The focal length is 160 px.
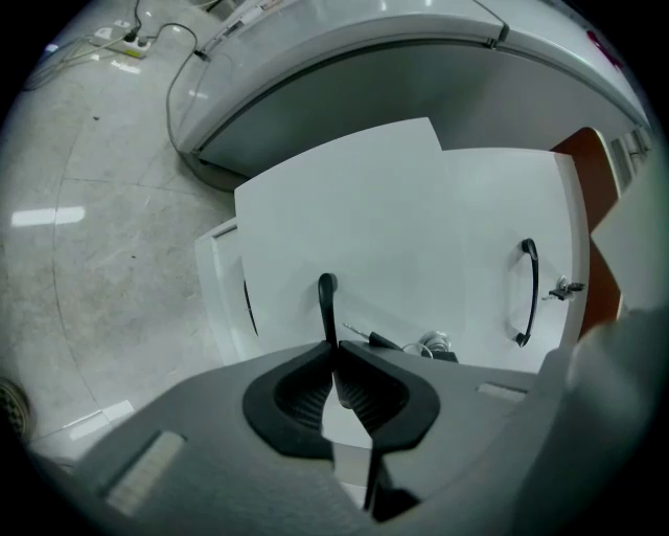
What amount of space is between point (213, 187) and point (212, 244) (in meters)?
0.219

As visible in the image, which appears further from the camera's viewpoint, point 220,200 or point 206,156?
point 220,200

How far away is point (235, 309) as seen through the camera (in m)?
0.285

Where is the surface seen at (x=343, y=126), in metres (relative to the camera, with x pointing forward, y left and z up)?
(0.313, -0.023, 0.345)

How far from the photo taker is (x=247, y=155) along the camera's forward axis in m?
0.349

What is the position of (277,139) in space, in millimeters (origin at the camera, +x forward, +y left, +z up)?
(322, 142, 319)

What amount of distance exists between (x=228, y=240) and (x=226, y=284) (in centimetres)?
9.0

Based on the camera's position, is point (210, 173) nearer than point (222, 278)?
No

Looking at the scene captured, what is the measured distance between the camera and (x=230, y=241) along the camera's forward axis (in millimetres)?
279

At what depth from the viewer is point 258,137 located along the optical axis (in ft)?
0.968

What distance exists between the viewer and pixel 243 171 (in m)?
0.417

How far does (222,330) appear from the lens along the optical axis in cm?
30.1

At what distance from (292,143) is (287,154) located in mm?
49

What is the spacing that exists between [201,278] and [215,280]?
6.1 centimetres

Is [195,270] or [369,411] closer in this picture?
[369,411]

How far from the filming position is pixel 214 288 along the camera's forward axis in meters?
0.297

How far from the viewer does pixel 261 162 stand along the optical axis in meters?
0.403

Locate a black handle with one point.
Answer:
[535,293]
